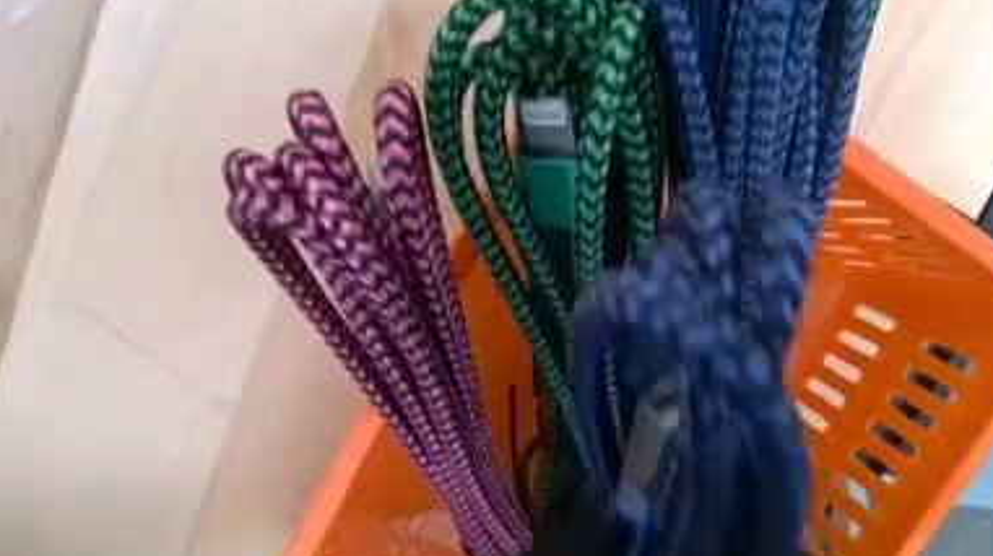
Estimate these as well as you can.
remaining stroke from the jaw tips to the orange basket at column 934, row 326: 0.076 m.
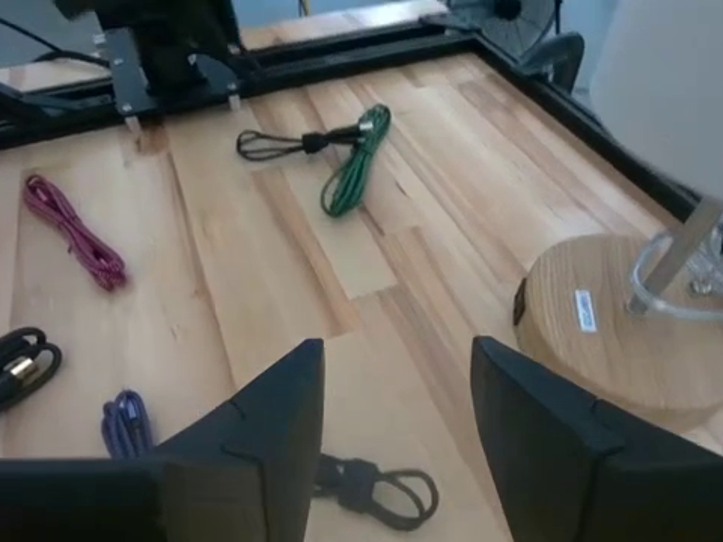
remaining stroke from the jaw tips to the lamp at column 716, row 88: 0.077 m.
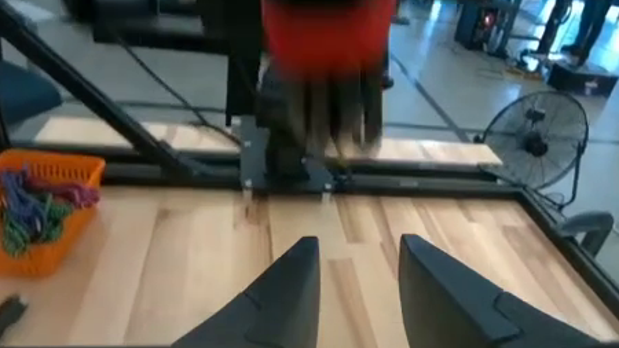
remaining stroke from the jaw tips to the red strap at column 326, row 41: 0.012 m.
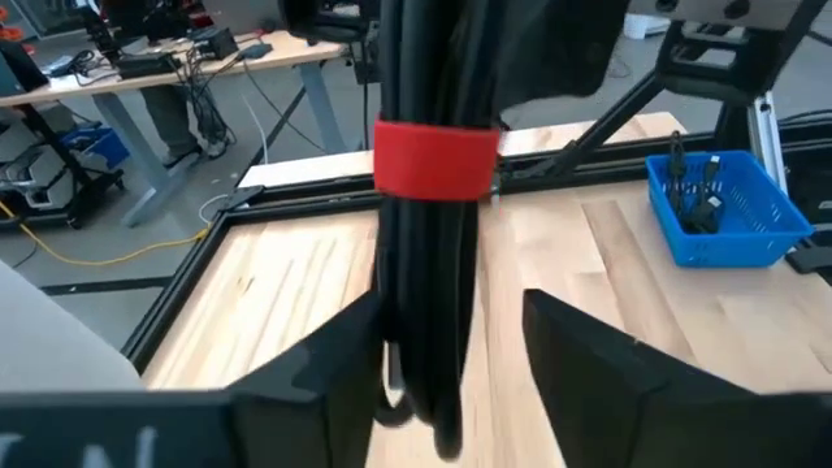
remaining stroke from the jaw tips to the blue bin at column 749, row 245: 0.285 m.
